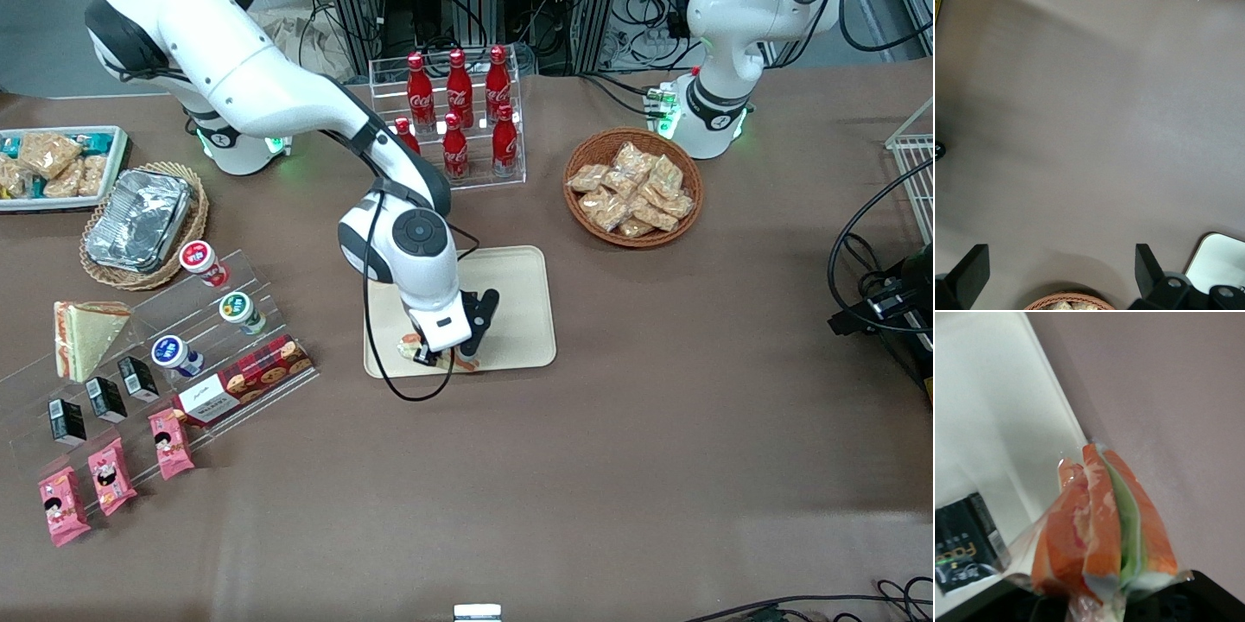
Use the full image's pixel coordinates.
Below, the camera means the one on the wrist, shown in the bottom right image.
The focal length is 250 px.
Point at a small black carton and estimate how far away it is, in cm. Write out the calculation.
Pixel: (961, 550)
Edge pixels: (944, 506), (975, 581)
Apparent size = sqrt((975 - 944)^2 + (581 - 506)^2) = 81 px
Physical size ≈ 6.8 cm
Depth = focal length * physical size / apparent size = 250 * 6.8 / 81 = 21.0 cm
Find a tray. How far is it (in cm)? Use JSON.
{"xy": [981, 409], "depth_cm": 22.2}
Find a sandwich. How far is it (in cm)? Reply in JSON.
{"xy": [1104, 526], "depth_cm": 9.1}
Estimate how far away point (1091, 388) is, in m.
0.234
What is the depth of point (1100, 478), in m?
0.111
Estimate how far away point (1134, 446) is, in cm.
24.4
